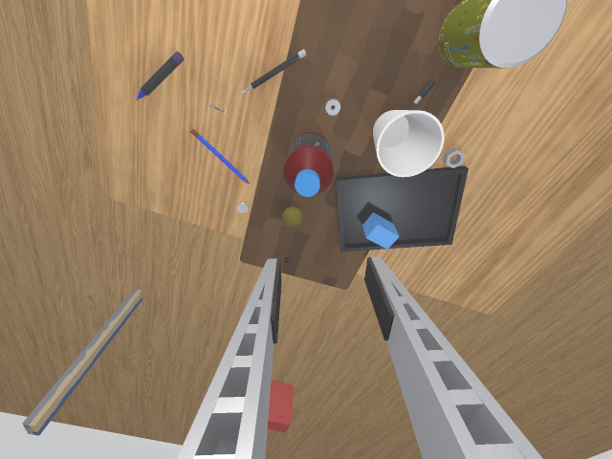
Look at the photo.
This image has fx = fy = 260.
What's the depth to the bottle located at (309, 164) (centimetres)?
31.6 cm.
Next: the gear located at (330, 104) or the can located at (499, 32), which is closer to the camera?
The can, I think.
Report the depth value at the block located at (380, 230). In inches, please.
Roughly 17.3 in from the viewpoint.
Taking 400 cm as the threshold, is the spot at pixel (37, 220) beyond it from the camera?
no
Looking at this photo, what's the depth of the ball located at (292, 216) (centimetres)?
Depth: 44.9 cm.
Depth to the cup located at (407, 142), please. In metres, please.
Approximately 0.392 m.
